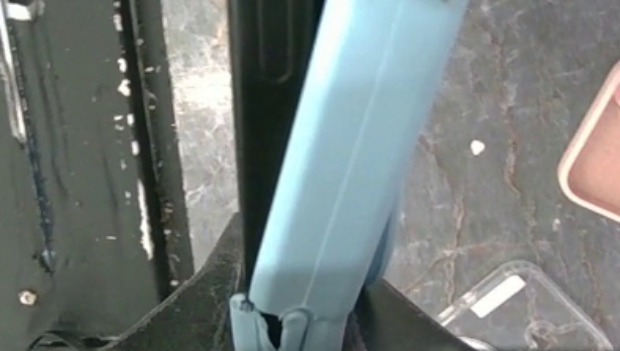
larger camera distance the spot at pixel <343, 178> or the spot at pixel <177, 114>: the spot at pixel <177, 114>
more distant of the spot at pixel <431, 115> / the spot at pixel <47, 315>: the spot at pixel <47, 315>
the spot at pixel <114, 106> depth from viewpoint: 0.348 metres
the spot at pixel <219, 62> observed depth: 0.333 metres
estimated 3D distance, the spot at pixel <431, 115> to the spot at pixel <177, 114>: 0.128 metres
